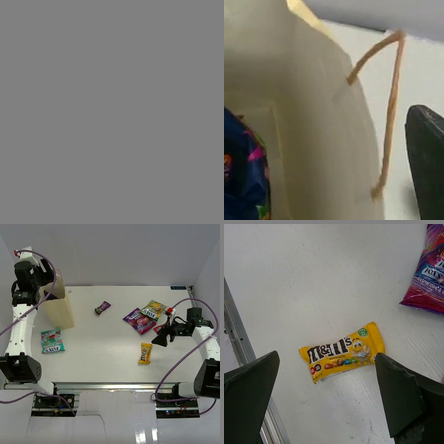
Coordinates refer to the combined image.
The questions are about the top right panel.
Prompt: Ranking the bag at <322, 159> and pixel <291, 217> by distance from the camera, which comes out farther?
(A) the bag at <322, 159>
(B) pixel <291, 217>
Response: B

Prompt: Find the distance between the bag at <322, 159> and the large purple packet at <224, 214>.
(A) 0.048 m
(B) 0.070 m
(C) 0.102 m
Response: C

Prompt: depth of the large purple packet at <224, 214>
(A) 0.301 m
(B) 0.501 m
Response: A

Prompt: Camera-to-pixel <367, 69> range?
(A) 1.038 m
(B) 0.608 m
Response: B

